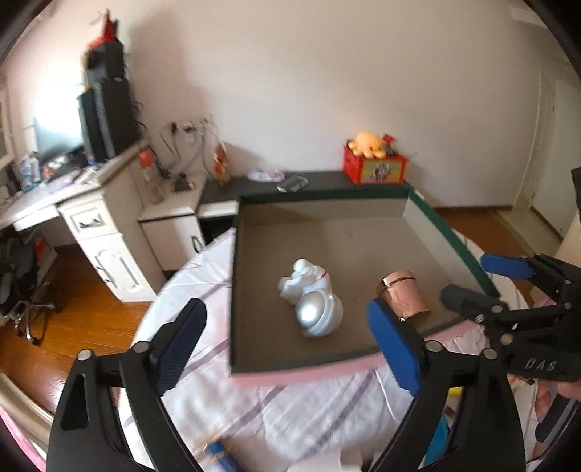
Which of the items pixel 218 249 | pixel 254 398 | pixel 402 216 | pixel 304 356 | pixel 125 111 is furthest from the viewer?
pixel 125 111

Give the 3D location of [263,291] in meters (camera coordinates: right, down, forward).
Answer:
(-0.023, 0.057, 0.241)

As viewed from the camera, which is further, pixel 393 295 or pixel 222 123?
pixel 222 123

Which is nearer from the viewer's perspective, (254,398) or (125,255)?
(254,398)

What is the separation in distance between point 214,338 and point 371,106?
1.33 metres

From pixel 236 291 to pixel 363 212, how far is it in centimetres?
23.7

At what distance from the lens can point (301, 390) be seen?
0.16 m

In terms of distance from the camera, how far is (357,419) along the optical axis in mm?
136

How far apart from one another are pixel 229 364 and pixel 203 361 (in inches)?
2.66

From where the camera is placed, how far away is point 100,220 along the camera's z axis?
0.66 meters

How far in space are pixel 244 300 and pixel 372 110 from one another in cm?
128.0

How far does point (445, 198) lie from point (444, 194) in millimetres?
59

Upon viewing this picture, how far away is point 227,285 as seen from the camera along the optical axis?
0.25m

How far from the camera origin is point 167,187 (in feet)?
3.42

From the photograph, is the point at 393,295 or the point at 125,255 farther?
the point at 125,255

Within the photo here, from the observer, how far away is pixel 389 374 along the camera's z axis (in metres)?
0.17

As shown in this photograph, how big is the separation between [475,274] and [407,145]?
1352 millimetres

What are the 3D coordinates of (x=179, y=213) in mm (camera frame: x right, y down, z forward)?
(-458, -109, 892)

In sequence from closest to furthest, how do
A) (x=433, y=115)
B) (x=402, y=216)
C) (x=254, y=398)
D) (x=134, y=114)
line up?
(x=254, y=398) < (x=402, y=216) < (x=134, y=114) < (x=433, y=115)

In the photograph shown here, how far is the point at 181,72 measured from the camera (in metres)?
0.79

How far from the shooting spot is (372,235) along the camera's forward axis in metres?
0.32

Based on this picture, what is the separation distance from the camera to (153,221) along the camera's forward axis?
0.89m

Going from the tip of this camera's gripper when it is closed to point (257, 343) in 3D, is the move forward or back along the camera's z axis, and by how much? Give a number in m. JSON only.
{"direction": "forward", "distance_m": 0.060}

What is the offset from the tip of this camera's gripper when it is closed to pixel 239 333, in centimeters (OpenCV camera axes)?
(-3.9, 4.7, 4.9)

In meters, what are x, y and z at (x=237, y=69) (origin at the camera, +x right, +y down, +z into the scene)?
(-0.233, -0.826, 0.849)

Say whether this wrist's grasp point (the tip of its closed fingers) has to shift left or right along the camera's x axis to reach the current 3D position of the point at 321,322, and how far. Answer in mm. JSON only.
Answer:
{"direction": "right", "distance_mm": 30}

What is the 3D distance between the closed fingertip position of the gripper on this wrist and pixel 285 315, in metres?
0.10
